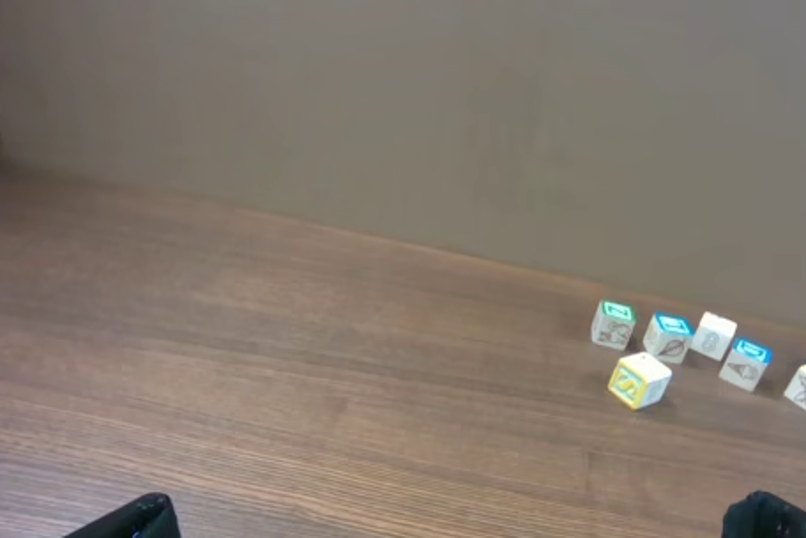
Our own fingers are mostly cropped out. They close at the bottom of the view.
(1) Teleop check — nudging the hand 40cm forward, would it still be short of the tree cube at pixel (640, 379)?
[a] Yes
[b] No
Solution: b
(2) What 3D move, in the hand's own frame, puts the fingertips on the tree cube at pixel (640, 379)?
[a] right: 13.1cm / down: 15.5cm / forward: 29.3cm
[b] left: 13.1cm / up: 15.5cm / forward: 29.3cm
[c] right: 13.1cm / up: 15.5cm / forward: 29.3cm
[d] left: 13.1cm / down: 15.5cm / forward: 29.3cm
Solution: a
